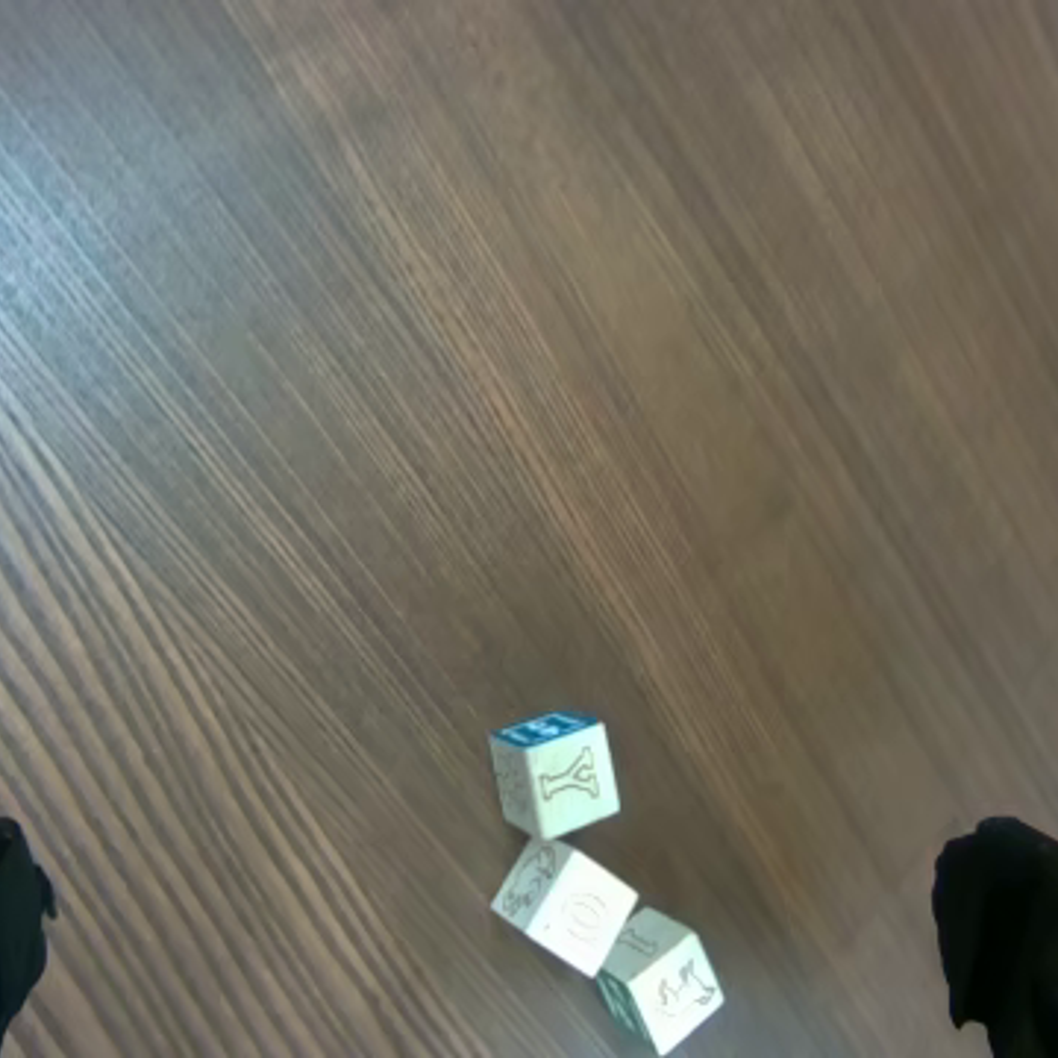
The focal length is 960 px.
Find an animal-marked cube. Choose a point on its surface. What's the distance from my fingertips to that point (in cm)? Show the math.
Where the fingertips would meet: at (494, 869), depth ~ 9.5 cm
Animal-marked cube: at (551, 759), depth ~ 29.8 cm
Forward = object depth - fingertip depth = 29.8 - 9.5 = 20.3 cm
Right of the fingertips ~ 1.6 cm
Down from the fingertips ~ 3.8 cm
Straight-line distance = sqrt(forward**2 + right**2 + down**2) = sqrt(20.3**2 + 1.6**2 + 3.8**2) = 20.7 cm
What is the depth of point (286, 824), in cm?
29.2
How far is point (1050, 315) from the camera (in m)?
0.464
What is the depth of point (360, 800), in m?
0.302
